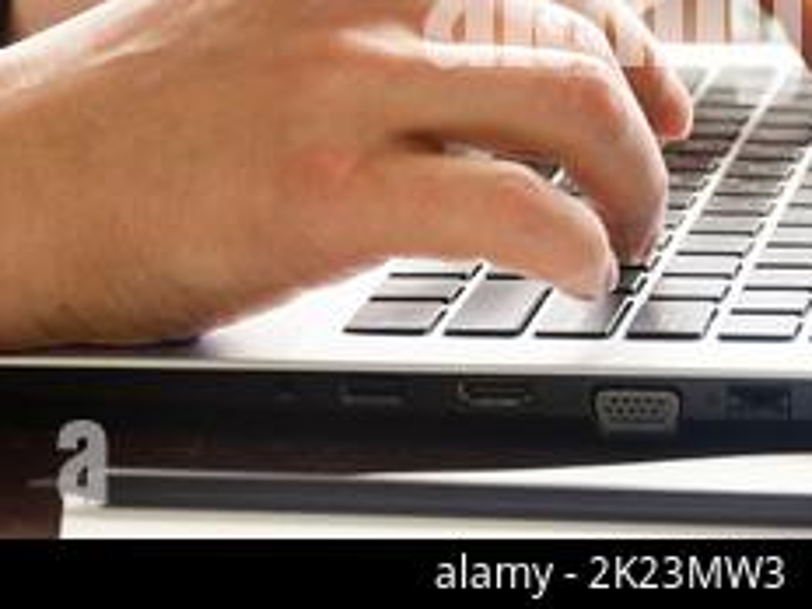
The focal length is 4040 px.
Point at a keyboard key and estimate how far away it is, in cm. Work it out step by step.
Pixel: (498, 309)
Edges: (446, 327), (547, 288)
Span in the image = √((547 - 446)² + (327 - 288)²) = 108 px
Actual span ≈ 2.6 cm
Distance from the camera = focal length × actual span / span in the image = 4040 × 2.6 / 108 = 97.3 cm
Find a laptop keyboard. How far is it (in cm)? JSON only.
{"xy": [726, 229], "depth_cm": 102.8}
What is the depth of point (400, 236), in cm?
92.9
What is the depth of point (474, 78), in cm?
93.3
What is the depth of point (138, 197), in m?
0.944
